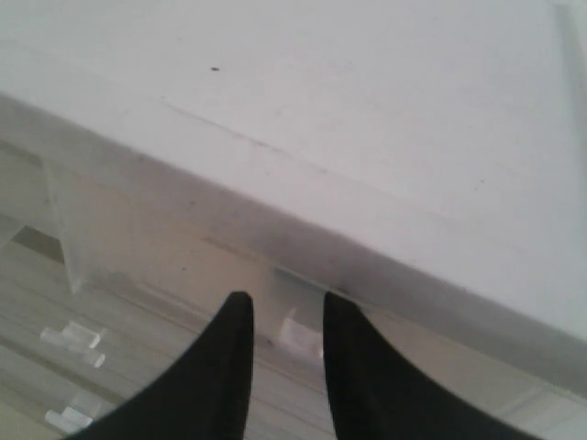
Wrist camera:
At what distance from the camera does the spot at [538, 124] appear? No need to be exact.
Estimated at 16 cm.

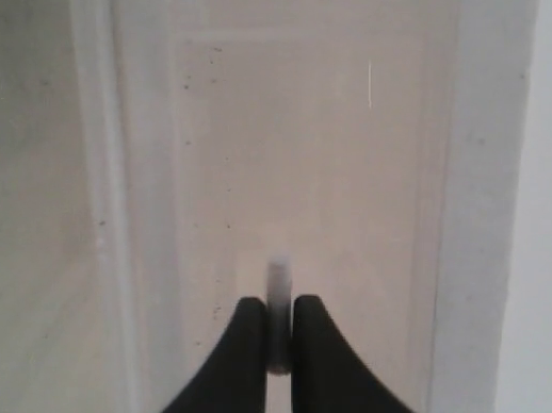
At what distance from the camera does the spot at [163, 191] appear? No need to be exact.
Estimated at 13 cm.

